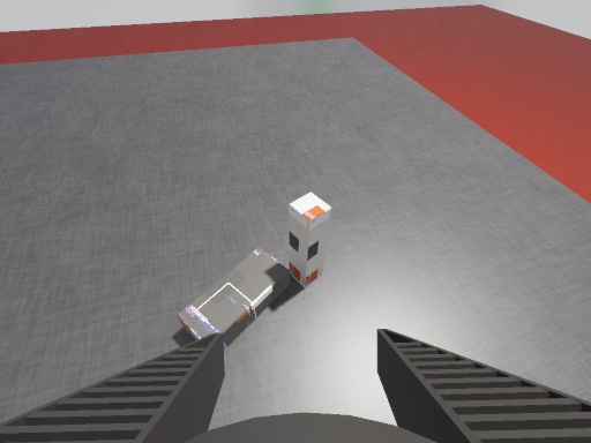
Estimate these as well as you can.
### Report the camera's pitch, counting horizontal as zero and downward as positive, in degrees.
46 deg

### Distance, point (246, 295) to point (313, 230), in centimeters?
8.5cm

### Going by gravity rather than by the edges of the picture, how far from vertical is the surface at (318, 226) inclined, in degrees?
0 deg

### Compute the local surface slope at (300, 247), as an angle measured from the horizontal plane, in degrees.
90 deg

